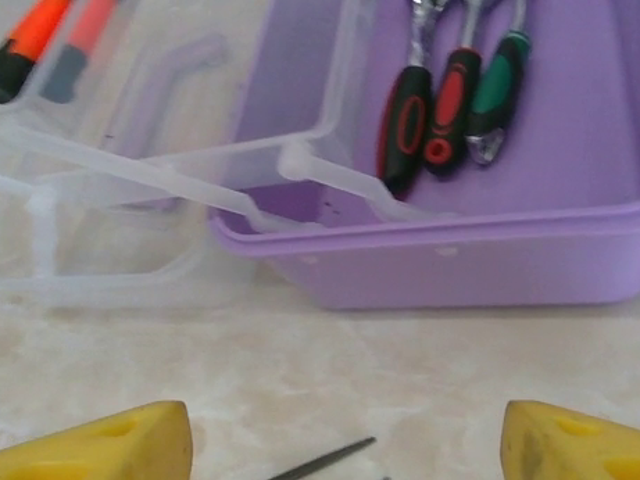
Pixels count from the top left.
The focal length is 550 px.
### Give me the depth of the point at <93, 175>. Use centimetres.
Around 18.9 cm.

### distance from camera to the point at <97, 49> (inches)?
Around 7.5 in.

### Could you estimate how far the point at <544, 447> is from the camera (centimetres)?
Around 7.5 cm.

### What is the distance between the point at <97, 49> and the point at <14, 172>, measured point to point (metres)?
Around 0.054 m.

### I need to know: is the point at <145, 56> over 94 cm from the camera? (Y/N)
N.

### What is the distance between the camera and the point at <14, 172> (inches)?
Around 7.8 in.

